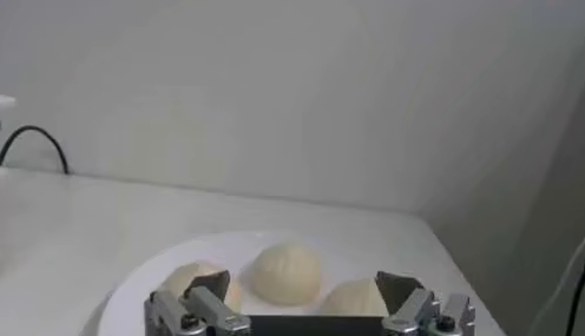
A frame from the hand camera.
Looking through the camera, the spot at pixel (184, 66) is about 56.8cm away.
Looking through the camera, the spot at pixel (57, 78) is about 58.2cm away.
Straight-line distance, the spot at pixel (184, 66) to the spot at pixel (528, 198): 56.9cm.
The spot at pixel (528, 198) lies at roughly 61.3cm from the camera.
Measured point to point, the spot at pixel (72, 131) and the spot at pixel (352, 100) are 43.7cm apart.
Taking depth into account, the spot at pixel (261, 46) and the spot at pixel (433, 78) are 25.0cm apart.
